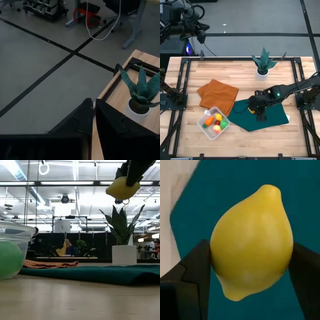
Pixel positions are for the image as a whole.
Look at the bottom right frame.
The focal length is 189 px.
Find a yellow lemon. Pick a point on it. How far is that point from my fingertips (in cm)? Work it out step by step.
Where the fingertips would meet: pixel (250, 250), depth ≈ 10.9 cm
Yellow lemon: pixel (250, 249), depth ≈ 8.2 cm
Forward = object depth − fingertip depth = 8.2 − 10.9 = -2.7 cm
Right of the fingertips ≈ -0.2 cm
Down from the fingertips ≈ -0.5 cm
Straight-line distance = √(forward² + right² + down²) = √((-2.7)² + (-0.2)² + (-0.5)²) = 2.8 cm
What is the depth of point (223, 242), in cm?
8.8
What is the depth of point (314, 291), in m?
0.083
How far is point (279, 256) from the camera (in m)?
0.085
